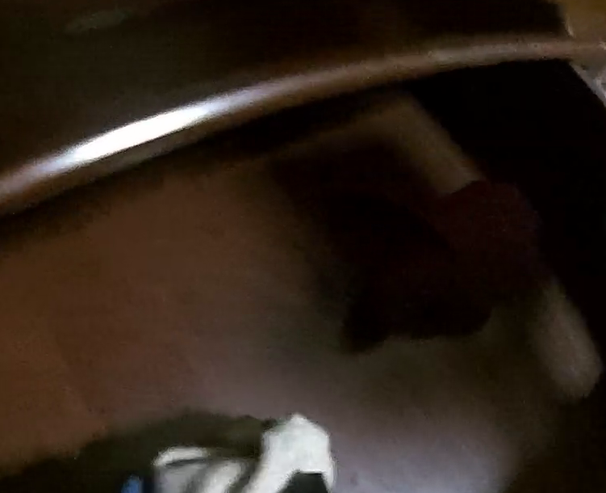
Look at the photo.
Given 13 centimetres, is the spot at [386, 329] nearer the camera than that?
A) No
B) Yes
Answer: A)
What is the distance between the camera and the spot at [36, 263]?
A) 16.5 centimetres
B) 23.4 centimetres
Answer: A)
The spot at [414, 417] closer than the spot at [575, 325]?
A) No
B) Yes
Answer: B)
